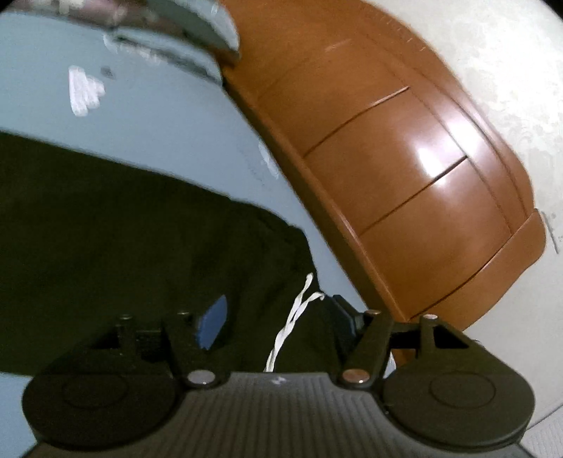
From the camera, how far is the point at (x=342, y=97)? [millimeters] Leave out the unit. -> 641
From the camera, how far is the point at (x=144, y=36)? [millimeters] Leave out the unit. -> 496
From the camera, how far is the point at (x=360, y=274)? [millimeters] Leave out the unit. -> 598
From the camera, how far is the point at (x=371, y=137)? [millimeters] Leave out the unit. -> 610
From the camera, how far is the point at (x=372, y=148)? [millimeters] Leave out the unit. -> 608
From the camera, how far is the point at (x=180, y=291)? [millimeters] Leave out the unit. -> 242
